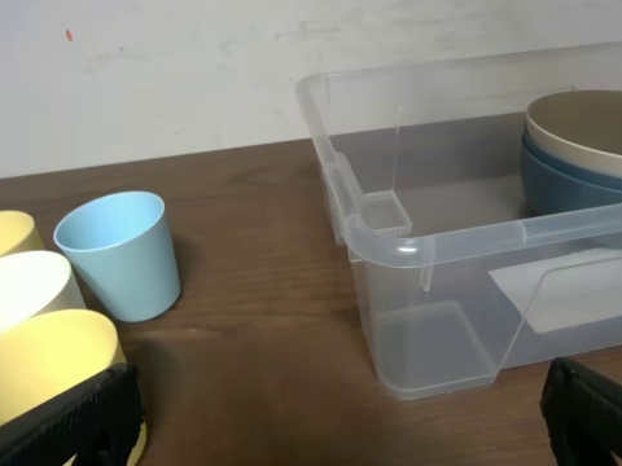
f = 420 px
Query: What's the camera depth reading for point x=40, y=118? [centimeters] Number only.
Result: 55.5
Query: Distance from point x=601, y=329 to the blue bowl at x=577, y=188? [centimeters] Number only.
Result: 11.8
Query: The blue bowl at x=577, y=188 and point x=552, y=438: which of them is farther from the lens?
Result: blue bowl at x=577, y=188
Query: In terms of depth, which comes first from the camera: point x=403, y=303 or point x=268, y=435?
Result: point x=403, y=303
Query: Point x=601, y=329 — depth? [centimeters] Number only.
Result: 25.5
Query: Taking point x=407, y=285 as the closer one, how much farther is point x=198, y=390? [centimeters] Number only.
Result: 9.1
